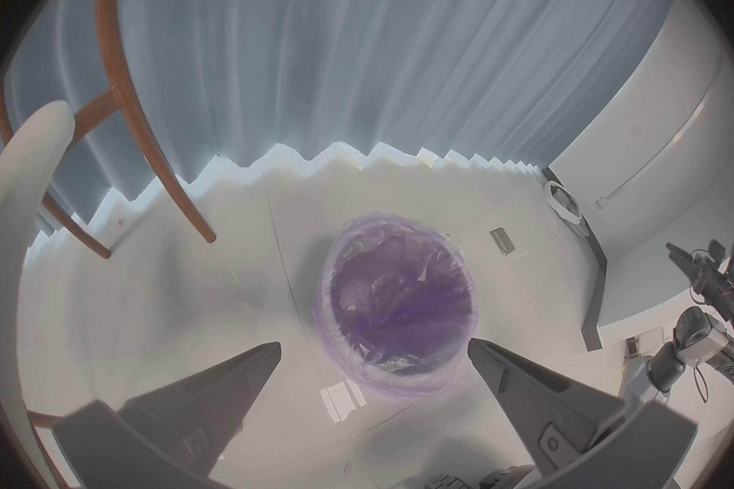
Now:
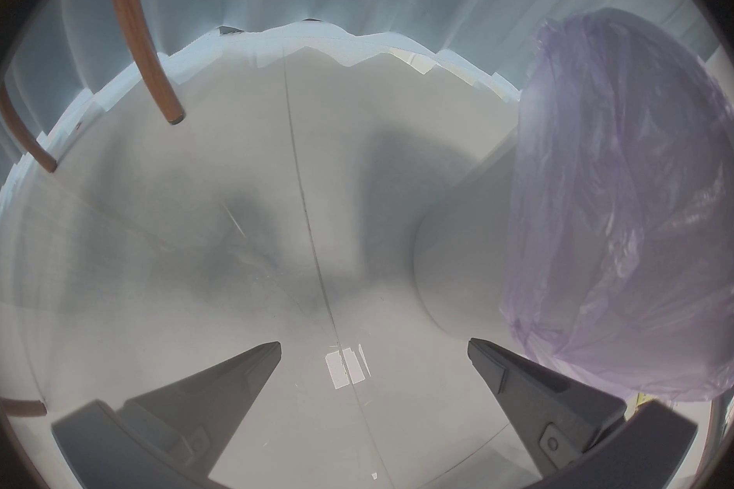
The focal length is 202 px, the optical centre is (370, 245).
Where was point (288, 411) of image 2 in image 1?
[290, 382]
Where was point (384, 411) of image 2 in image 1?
[334, 381]
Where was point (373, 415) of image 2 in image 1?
[329, 383]
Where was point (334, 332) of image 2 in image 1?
[308, 344]
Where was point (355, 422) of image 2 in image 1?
[321, 387]
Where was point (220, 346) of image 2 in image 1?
hidden
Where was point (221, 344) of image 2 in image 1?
hidden
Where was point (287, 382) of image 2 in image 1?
[289, 368]
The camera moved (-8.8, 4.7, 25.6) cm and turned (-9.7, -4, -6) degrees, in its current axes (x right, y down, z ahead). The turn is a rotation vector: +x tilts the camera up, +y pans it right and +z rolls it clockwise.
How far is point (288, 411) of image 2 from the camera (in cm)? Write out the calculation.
Match in image 1: (290, 382)
Lens distortion: too large to triangulate
Depth by eye ≈ 14.4 cm
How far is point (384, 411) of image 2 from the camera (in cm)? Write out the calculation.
Match in image 1: (334, 381)
Lens distortion: too large to triangulate
Depth by eye ≈ 16.7 cm
